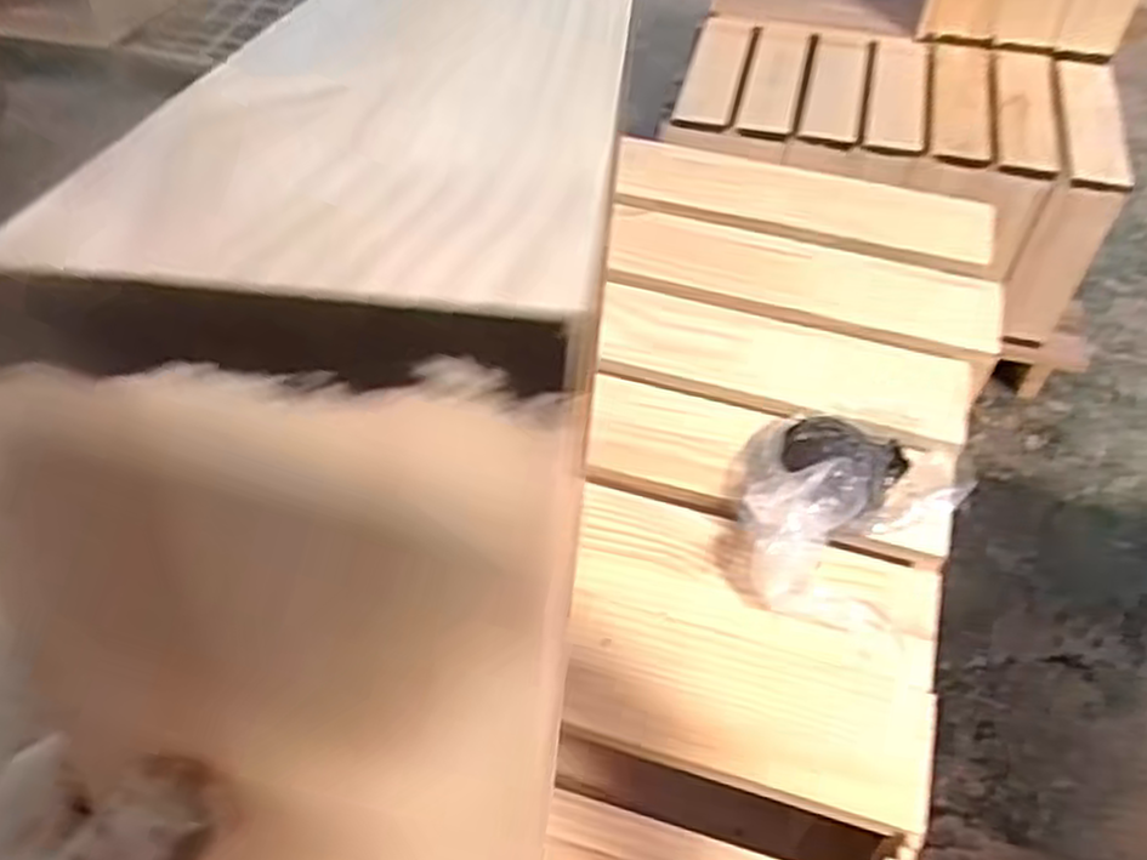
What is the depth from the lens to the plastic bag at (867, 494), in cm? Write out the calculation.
Opposite edges: (737, 491), (969, 491)
Physical size parallel to the image plane ≈ 16.3 cm
Size in pixels = 969 - 737 = 232 px
Focal length ≈ 940 px
Distance = focal length · physical size / size in pixels = 940 · 16.3 / 232 = 66.0 cm
